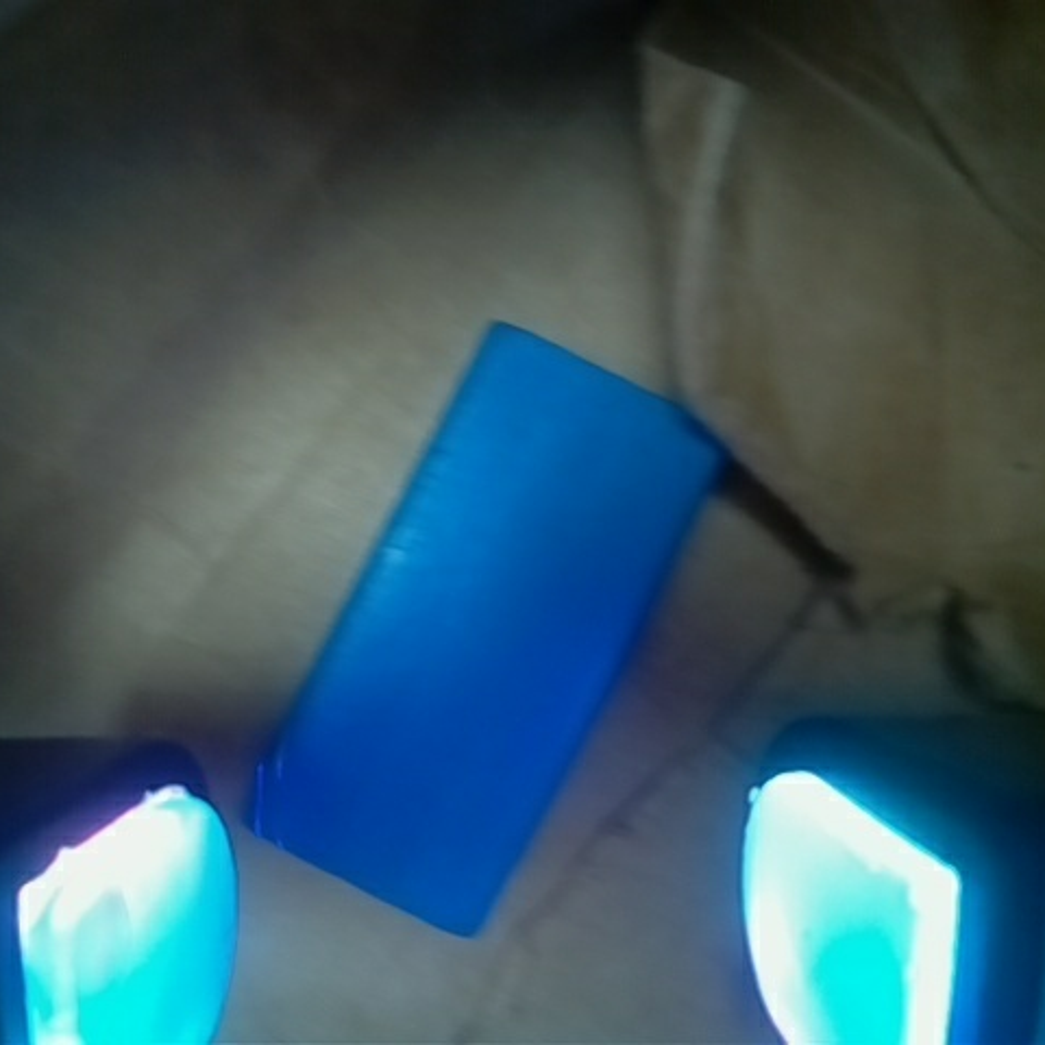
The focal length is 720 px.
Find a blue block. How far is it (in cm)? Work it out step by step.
Pixel: (419, 760)
Endpoints: (353, 882), (620, 378)
Size in the image = √((620 - 353)² + (882 - 378)²) = 570 px
Real size ≈ 6.0 cm
Depth = focal length · real size / size in the image = 720 · 6.0 / 570 = 7.6 cm
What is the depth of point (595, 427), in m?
0.077
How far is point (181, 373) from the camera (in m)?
0.085
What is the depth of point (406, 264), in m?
0.088
